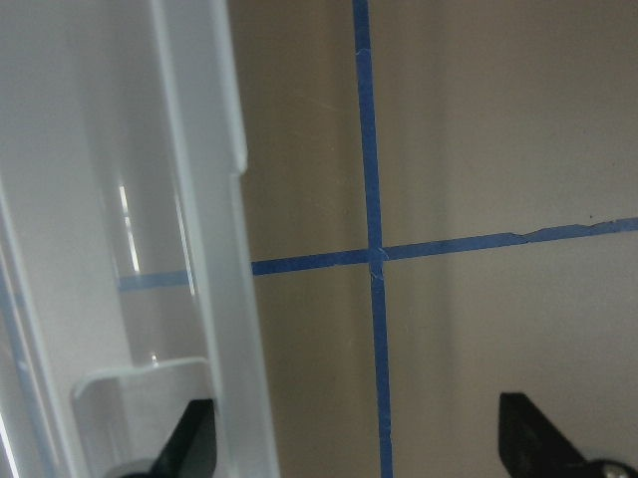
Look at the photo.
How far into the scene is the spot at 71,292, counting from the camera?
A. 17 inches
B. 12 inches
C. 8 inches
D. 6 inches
B
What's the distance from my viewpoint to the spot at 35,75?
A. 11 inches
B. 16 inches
A
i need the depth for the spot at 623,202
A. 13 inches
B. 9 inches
A
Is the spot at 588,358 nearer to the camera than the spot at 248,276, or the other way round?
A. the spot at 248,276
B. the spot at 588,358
A
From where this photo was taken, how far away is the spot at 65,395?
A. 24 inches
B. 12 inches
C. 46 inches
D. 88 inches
B
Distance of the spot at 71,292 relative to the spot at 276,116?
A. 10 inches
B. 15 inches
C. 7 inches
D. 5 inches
C
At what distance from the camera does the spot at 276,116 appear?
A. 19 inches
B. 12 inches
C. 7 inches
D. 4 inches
B
